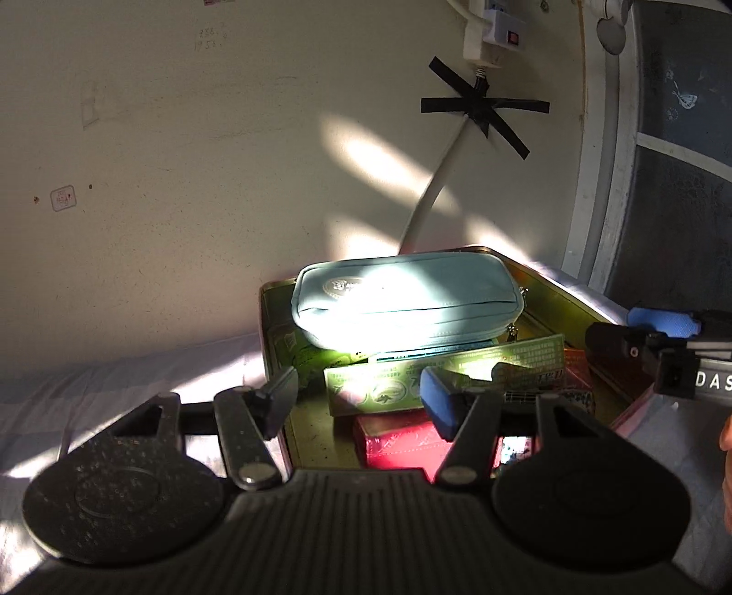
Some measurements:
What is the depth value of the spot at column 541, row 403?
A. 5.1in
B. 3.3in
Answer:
B. 3.3in
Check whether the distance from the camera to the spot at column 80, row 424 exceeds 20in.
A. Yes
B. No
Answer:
B. No
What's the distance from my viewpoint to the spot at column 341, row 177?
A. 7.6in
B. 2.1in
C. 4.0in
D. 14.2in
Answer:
D. 14.2in
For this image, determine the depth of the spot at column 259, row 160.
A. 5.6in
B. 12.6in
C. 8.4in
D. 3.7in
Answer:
B. 12.6in
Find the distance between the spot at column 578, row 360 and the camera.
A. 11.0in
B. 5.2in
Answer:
A. 11.0in
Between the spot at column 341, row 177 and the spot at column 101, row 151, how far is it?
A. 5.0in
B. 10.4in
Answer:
B. 10.4in
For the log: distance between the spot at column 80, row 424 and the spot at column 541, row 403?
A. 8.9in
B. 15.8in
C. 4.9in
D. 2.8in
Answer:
B. 15.8in
